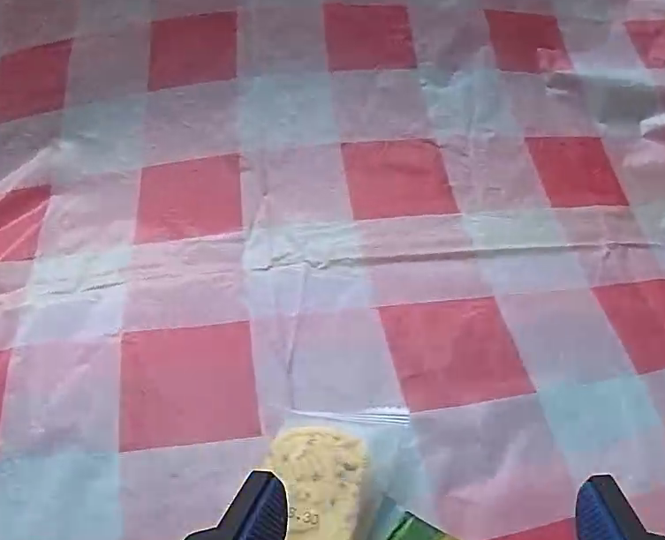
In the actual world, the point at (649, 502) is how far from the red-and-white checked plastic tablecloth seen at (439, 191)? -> 18.9 cm
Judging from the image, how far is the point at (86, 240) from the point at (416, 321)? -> 17.0 cm
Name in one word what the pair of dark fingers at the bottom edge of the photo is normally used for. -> Gripping
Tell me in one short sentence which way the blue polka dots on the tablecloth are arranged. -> The tablecloth has no polka dots; it has a checked pattern with red squares.
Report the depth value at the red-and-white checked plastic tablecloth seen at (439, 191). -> 29.0 cm
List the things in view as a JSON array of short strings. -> ["checked tablecloth", "pale yellow speckled item in clear packaging", "green object partly in view", "two dark gripper fingers"]
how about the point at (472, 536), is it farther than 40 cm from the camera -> no
